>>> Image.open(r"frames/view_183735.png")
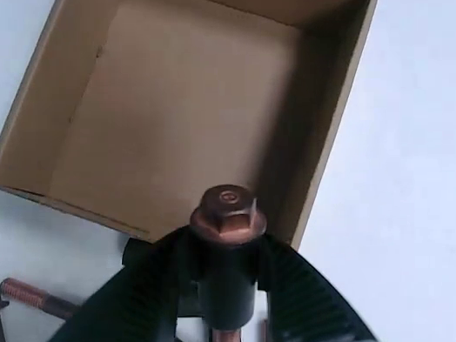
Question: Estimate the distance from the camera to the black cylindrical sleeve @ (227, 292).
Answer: Roughly 0.123 m.

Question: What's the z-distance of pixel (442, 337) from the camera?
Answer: Looks like 0.214 m.

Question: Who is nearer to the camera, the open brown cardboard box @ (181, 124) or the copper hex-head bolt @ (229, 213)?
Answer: Closer: the copper hex-head bolt

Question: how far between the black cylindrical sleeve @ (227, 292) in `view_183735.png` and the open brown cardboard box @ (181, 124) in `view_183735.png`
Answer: Around 0.137 m.

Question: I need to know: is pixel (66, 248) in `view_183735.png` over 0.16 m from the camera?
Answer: yes

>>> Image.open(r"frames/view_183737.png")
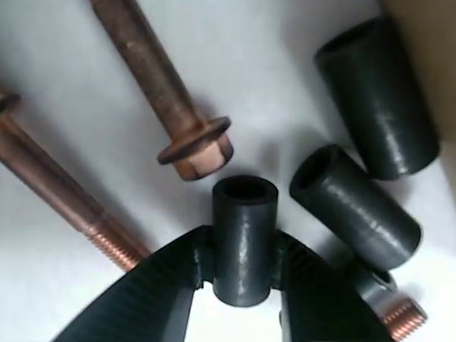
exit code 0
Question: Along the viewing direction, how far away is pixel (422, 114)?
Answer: I'd say 0.087 m.

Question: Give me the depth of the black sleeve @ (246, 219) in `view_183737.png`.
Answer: 0.100 m or so.

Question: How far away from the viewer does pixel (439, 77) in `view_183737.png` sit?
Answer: It's about 0.077 m away.

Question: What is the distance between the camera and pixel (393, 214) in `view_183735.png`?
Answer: Estimated at 0.227 m.

